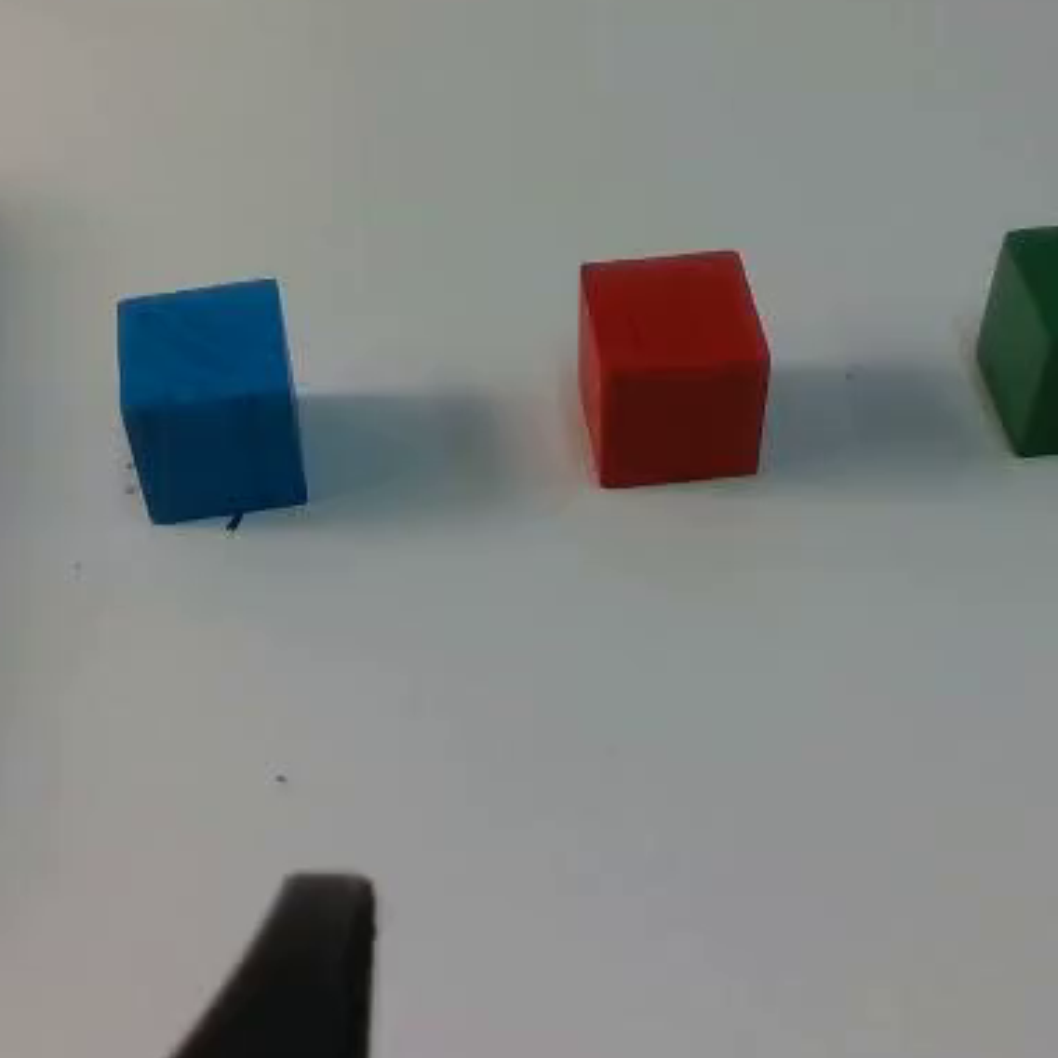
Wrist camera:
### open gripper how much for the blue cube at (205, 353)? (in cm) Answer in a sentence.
The width of the blue cube at (205, 353) is 5 centimetres.

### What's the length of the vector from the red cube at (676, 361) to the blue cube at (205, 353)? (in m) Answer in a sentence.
The segment joining the red cube at (676, 361) and the blue cube at (205, 353) has a length of 0.13 metres.

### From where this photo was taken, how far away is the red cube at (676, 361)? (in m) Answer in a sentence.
The estimated depth of the red cube at (676, 361) from the camera is 0.48 metres.

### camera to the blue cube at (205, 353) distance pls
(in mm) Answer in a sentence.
The distance from the camera to the blue cube at (205, 353) is 488 millimetres.

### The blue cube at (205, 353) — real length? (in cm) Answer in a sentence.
The actual length of the blue cube at (205, 353) is close to 7 centimetres.

